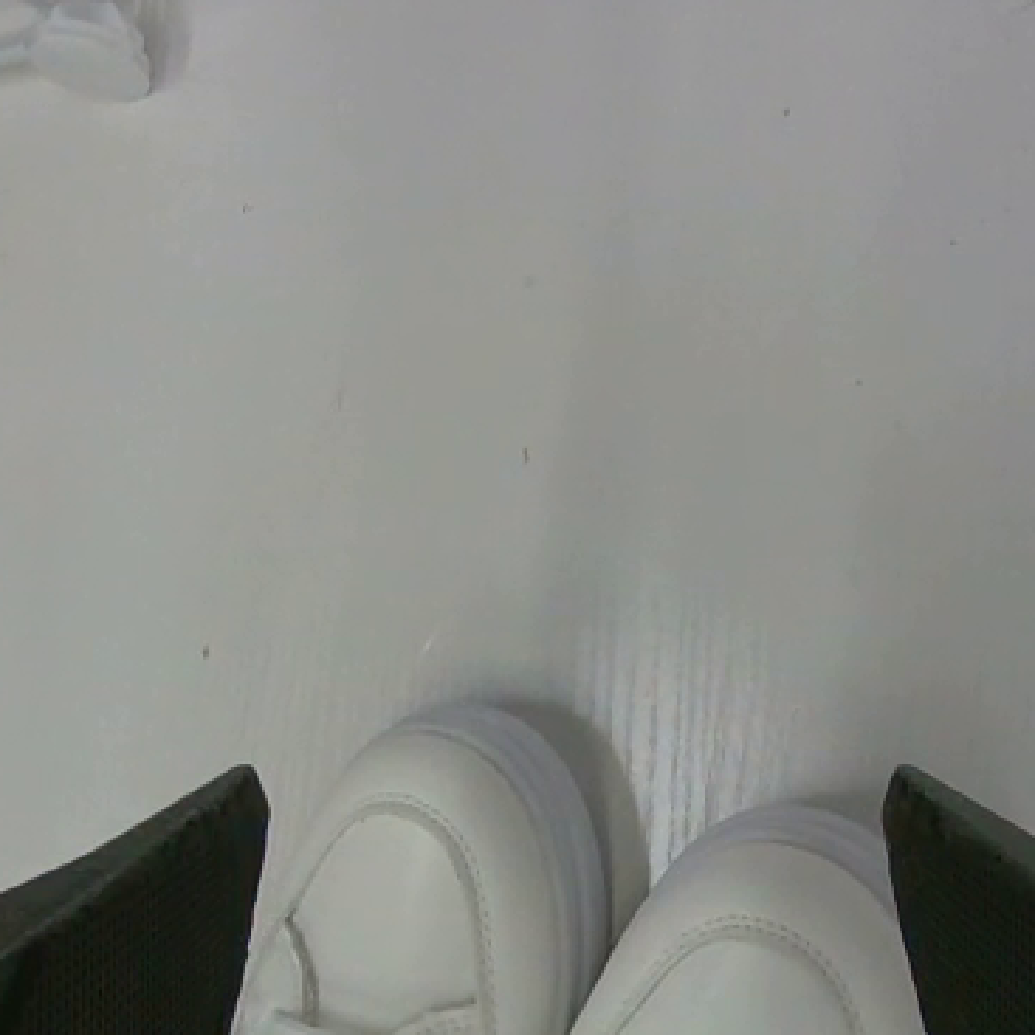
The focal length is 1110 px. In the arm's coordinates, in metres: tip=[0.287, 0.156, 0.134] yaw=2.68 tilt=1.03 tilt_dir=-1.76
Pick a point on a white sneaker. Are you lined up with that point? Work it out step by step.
White sneaker: pixel (424, 974)
Spot straight below the gripper: (788, 775)
Gap right in the image ≈ -0.069 m
Gap up in the image ≈ -0.042 m
Image right, in the arm's axes = (cos(yaw), sin(yaw)) = (cos(2.68), sin(2.68)) = (-0.895, 0.445)
Image up, in the arm's axes = (-sin(yaw), cos(yaw)) = (-0.445, -0.895)
Move = gap right × image right + gap up × image up = -0.069 × (-0.895, 0.445) + (-0.042) × (-0.445, -0.895) = (0.080, 0.007) m
New position = tip + move = (0.287, 0.156) + (0.080, 0.007) = (0.367, 0.163) m
Distance to move = √(0.080² + 0.007²) = 0.080 m
Lined up (within 0.02 m)? 0.080 ≥ 0.02, so no
